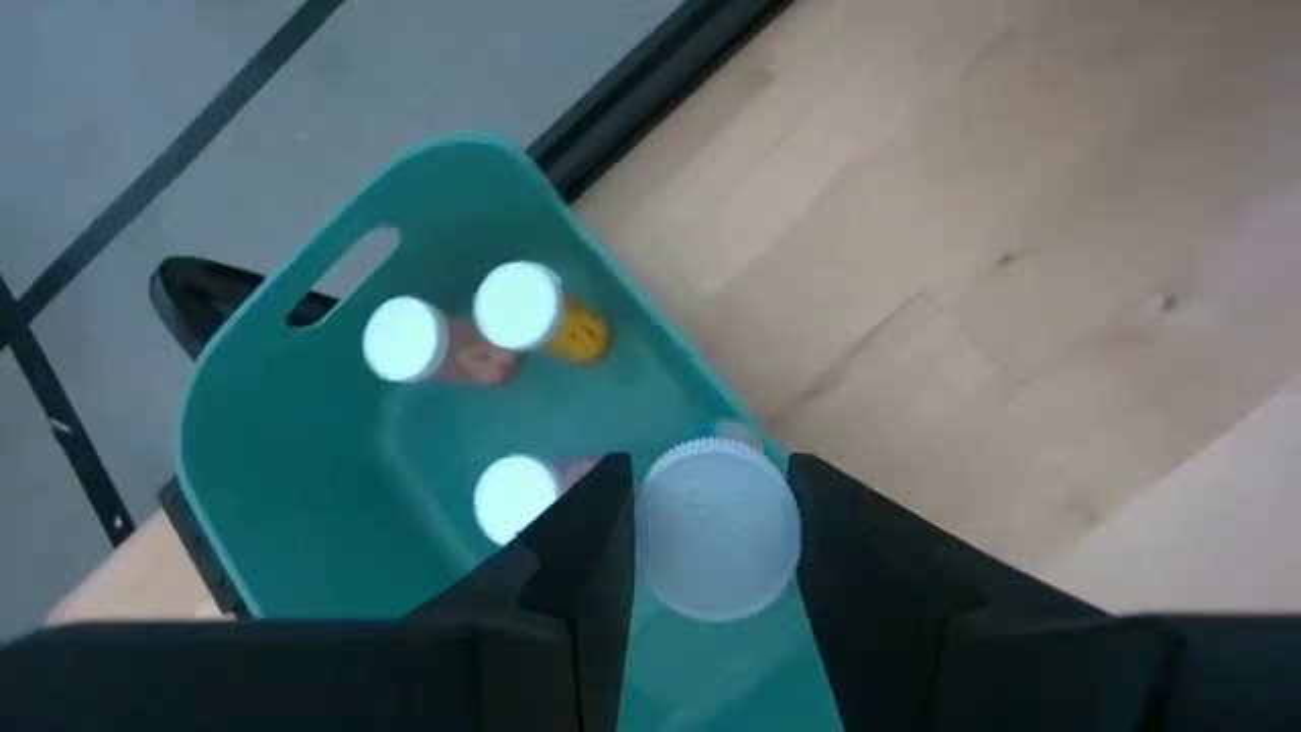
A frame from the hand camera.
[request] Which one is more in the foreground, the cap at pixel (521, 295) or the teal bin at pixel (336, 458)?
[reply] cap
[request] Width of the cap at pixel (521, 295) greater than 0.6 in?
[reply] yes
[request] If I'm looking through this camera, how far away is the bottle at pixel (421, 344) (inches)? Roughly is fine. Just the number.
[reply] 8
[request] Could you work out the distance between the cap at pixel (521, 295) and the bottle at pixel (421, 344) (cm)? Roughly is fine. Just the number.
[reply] 3
